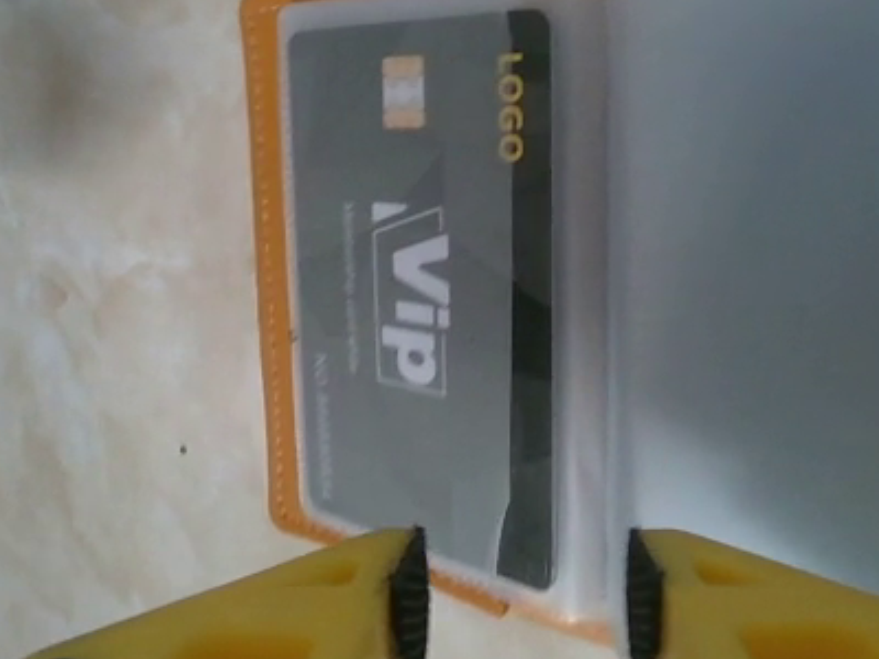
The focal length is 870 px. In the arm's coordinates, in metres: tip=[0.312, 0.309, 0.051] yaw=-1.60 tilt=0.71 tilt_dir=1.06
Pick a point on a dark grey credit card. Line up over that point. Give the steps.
Dark grey credit card: pixel (423, 115)
Going straight down, the gripper lands at: (649, 487)
Gap right in the image ≈ -0.040 m
Gap up in the image ≈ 0.049 m
Image right, in the arm's axes = (cos(yaw), sin(yaw)) = (cos(-1.60), sin(-1.60)) = (-0.029, -1.000)
Image up, in the arm's axes = (-sin(yaw), cos(yaw)) = (1.000, -0.029)
Move = gap right · image right + gap up · image up = -0.040 · (-0.029, -1.000) + 0.049 · (1.000, -0.029) = (0.050, 0.039) m
Target = tip + move = (0.312, 0.309) + (0.050, 0.039) = (0.362, 0.348) m
Distance to move = √(0.050² + 0.039²) = 0.063 m
Lined up before the move (within 0.02 m)? 0.063 ≥ 0.02, so no
